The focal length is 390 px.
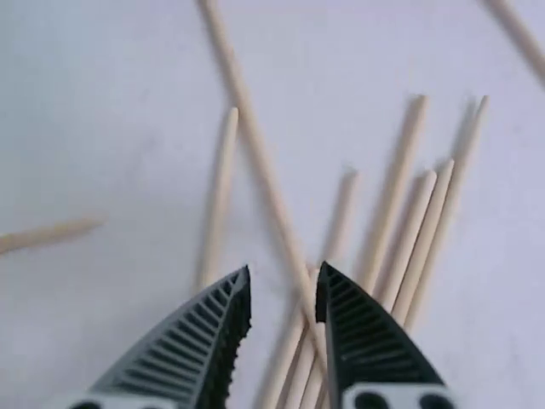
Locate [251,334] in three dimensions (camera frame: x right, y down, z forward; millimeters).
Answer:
(-5, 54, 157)

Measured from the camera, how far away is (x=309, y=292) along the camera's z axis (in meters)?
0.160

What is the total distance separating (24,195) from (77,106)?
3.9 centimetres

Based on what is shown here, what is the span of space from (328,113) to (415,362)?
0.103m

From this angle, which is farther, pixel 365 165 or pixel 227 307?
pixel 365 165

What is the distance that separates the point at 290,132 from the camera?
0.158 metres

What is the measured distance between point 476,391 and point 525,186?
0.090 m

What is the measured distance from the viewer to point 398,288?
161 millimetres

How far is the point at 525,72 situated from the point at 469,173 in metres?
0.050

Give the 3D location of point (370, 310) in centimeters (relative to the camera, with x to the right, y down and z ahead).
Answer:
(2.9, 3.0, 10.5)

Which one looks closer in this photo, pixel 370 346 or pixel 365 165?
pixel 370 346

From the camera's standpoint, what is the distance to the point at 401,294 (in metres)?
0.161

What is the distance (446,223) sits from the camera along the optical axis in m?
0.164

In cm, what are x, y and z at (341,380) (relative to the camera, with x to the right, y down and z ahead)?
(1.6, 3.9, 8.4)

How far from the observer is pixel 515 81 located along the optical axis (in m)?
0.165

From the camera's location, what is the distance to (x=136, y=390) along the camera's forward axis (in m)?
0.082

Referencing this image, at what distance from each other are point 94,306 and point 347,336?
0.100 metres

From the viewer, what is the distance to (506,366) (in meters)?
0.168

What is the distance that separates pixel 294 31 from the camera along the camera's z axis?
0.513ft

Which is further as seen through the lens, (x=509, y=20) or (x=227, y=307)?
(x=509, y=20)

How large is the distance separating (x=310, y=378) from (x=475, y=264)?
0.085 metres
